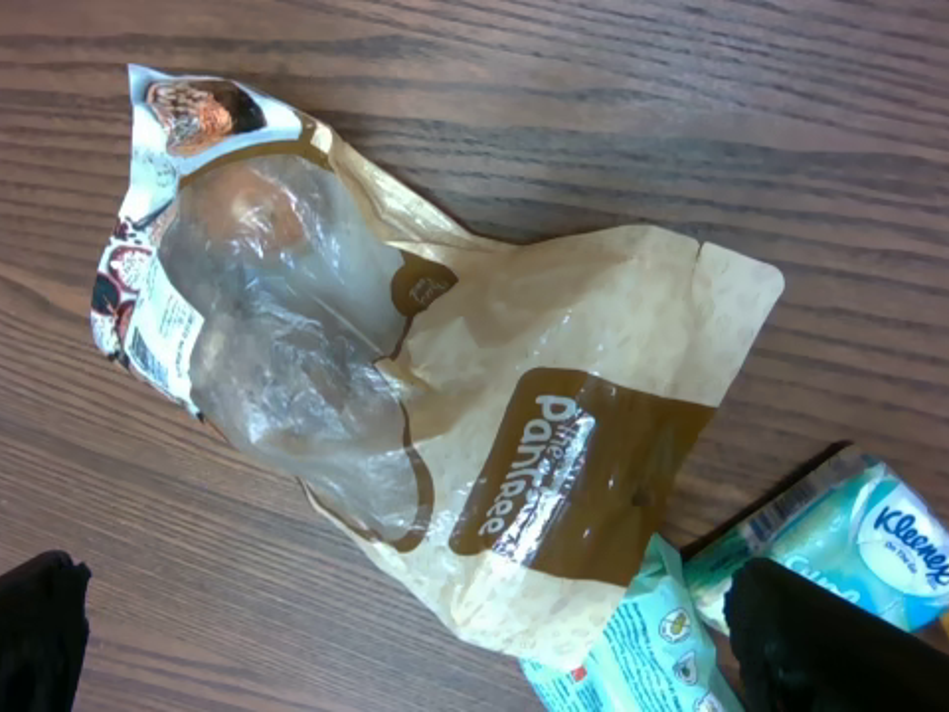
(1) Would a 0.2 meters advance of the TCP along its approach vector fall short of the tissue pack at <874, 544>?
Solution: No
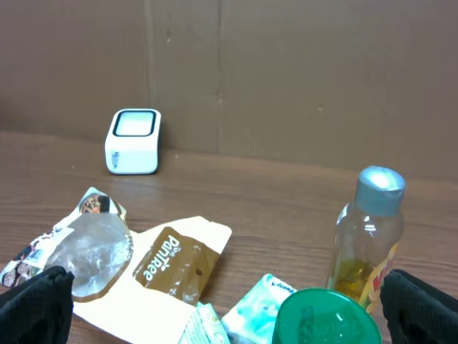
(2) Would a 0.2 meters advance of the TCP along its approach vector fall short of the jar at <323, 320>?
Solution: No
